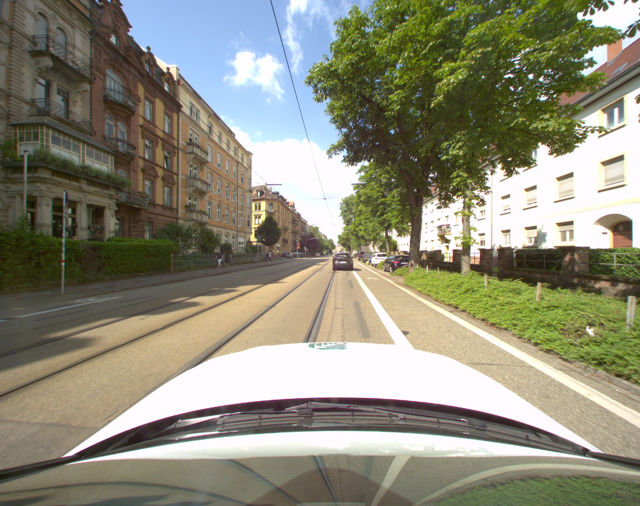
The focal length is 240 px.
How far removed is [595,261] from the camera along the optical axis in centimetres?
952

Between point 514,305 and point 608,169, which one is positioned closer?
point 514,305

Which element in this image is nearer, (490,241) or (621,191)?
(621,191)

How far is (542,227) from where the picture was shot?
56.4ft

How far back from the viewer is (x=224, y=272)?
18.5 meters

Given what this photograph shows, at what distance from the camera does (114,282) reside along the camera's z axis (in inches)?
450

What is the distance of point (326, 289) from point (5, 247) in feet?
36.9

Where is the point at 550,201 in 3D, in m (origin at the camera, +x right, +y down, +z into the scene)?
(15.58, -3.38, 16.46)

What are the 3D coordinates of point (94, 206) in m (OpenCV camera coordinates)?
(-15.52, -3.03, 16.20)

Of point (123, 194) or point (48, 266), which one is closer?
point (48, 266)

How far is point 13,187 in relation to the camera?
41.8 ft

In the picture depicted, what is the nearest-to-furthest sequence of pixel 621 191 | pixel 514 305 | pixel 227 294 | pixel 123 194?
pixel 514 305 < pixel 227 294 < pixel 621 191 < pixel 123 194

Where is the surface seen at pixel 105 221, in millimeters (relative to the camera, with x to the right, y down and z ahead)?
(-14717, -1993, 16082)

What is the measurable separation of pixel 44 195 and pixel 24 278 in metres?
6.44

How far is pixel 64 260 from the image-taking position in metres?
8.41

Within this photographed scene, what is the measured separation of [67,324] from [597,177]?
23077 millimetres

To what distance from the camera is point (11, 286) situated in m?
8.46

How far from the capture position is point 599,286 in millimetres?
7708

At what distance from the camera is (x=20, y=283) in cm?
874

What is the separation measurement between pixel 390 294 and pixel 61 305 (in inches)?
401

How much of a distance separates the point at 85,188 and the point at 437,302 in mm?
19881

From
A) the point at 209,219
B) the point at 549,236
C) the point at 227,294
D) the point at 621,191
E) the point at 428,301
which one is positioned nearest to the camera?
the point at 428,301

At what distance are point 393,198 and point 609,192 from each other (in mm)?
12912
